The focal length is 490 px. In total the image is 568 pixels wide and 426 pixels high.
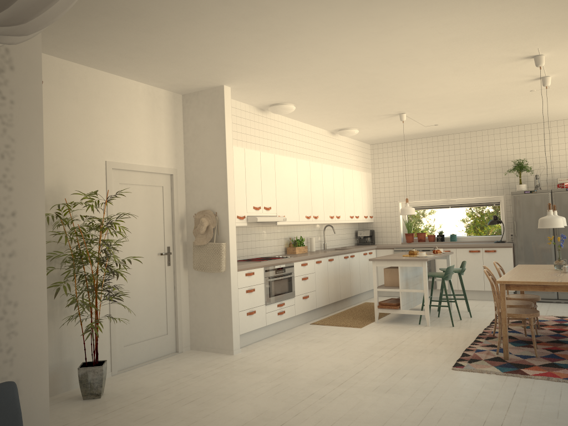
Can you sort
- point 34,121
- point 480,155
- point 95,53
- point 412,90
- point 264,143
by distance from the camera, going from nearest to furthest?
point 34,121 → point 95,53 → point 412,90 → point 264,143 → point 480,155

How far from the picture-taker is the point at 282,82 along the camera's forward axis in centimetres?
532

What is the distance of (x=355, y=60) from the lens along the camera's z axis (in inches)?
186

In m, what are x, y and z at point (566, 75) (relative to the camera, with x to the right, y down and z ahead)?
(3.15, -1.49, 5.48)

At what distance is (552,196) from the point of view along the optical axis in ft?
25.7

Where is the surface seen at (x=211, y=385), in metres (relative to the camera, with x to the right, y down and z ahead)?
(-0.62, 1.51, 4.23)

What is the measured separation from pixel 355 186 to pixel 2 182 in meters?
7.32

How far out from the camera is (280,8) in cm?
352

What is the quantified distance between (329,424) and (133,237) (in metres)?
2.74

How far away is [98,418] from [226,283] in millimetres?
1999

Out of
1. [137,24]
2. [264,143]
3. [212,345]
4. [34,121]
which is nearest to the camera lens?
[34,121]

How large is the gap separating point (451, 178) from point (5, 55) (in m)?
7.96

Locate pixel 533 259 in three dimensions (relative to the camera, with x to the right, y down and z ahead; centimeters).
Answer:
(392, 79, 771)

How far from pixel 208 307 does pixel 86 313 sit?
1.57 meters

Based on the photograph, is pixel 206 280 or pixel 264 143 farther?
pixel 264 143

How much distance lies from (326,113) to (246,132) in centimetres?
138

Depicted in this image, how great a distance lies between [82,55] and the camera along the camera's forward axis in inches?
169

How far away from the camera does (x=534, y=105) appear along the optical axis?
690 centimetres

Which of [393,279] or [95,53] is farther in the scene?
[393,279]

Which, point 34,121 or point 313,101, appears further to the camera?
point 313,101

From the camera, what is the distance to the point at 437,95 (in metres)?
6.12

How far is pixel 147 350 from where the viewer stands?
5048 mm

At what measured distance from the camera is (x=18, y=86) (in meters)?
2.19
